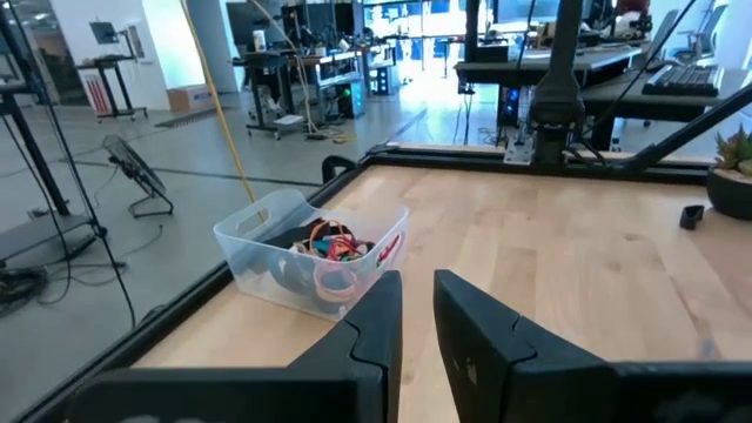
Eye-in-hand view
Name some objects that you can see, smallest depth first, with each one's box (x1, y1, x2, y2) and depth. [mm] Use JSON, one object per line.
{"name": "clear plastic bin", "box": [214, 189, 409, 321], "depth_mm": 360}
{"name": "black keyboard", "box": [643, 65, 724, 96], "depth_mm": 1017}
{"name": "black standing desk", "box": [582, 69, 752, 150], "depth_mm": 1063}
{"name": "black standing desk", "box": [0, 82, 96, 268], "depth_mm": 2224}
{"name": "black floor fan", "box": [102, 135, 174, 219], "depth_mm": 2625}
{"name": "black standing desk", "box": [231, 53, 295, 140], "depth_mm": 4081}
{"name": "computer monitor", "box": [89, 22, 119, 45], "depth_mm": 5013}
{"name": "black standing desk", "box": [76, 58, 148, 123], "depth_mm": 5039}
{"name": "cardboard box", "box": [168, 85, 213, 112], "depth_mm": 5600}

